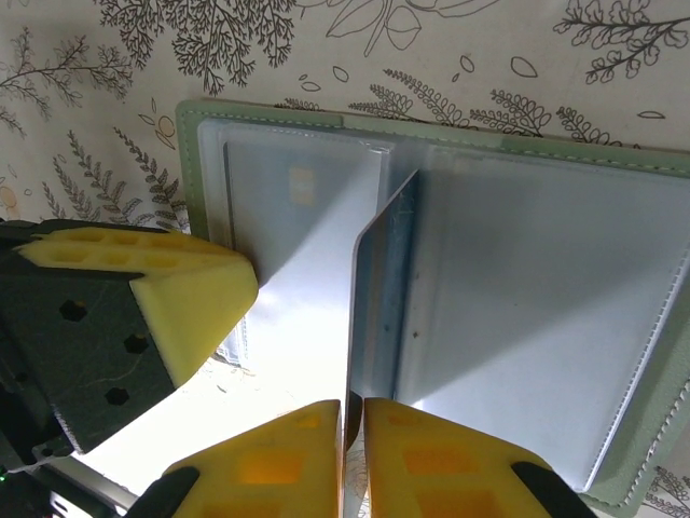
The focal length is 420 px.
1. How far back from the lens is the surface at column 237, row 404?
Approximately 19.3 centimetres
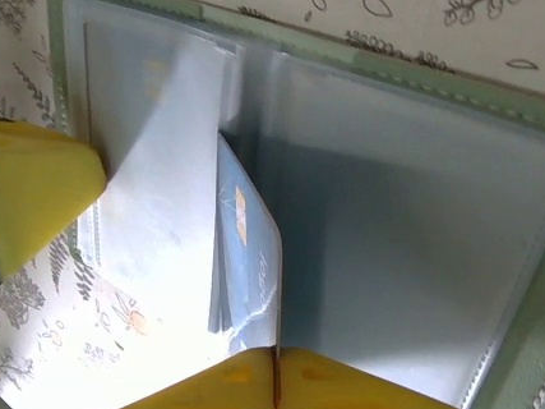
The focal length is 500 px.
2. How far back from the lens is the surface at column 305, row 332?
Approximately 13.9 centimetres
